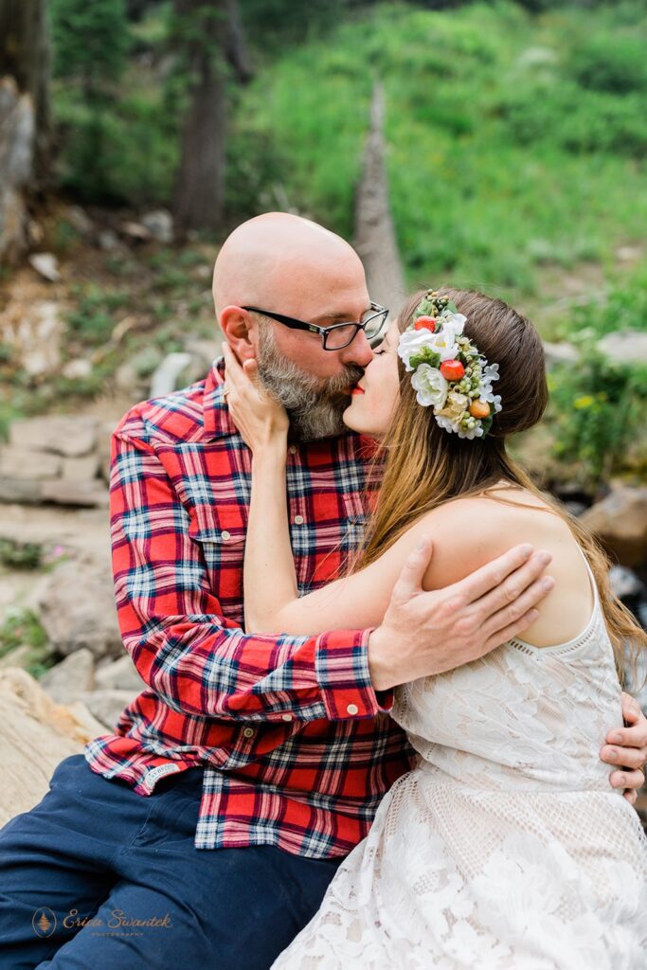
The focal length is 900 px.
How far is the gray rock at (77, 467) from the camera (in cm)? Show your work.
Opposite edges: (61, 472), (98, 466)
True size ≈ 30.9 cm
Size in pixels = √((98 - 61)² + (472 - 466)²) = 37 px
Depth = focal length × true size / size in pixels = 900 × 30.9 / 37 = 751.6 cm
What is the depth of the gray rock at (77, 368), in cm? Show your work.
Opposite edges: (62, 369), (92, 369)
True size ≈ 30.5 cm
Size in pixels = 92 - 62 = 30 px
Depth = focal length × true size / size in pixels = 900 × 30.5 / 30 = 915.0 cm
